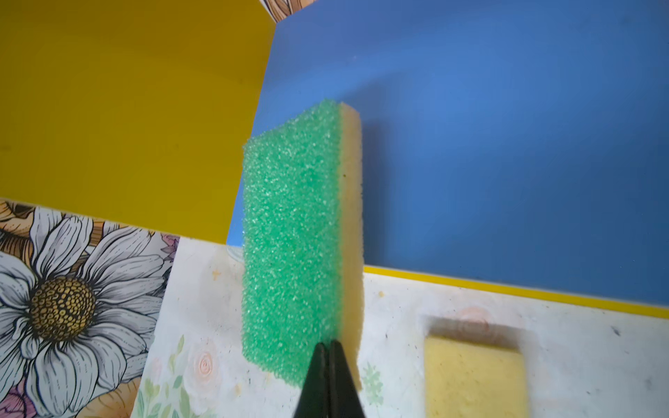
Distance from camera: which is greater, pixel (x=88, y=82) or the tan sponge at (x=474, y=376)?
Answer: The tan sponge at (x=474, y=376).
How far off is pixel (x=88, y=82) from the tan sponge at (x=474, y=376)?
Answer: 12.1 inches.
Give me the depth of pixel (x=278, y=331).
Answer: 4.1 inches.
